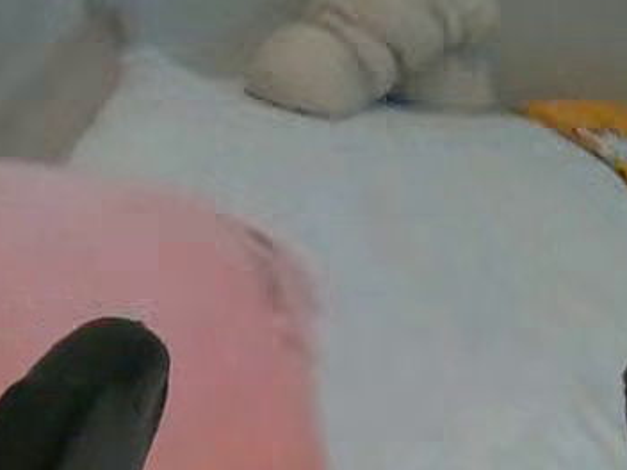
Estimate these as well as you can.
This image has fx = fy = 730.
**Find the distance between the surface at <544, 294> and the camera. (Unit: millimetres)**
about 656 millimetres

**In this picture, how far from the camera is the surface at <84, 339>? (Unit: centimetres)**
about 9.3 centimetres

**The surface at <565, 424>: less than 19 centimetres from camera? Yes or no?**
no

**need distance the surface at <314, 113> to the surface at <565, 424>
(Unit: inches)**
about 26.9 inches

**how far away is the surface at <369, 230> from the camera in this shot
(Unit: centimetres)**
about 72.1 centimetres

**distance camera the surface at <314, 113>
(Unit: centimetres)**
about 105.9 centimetres

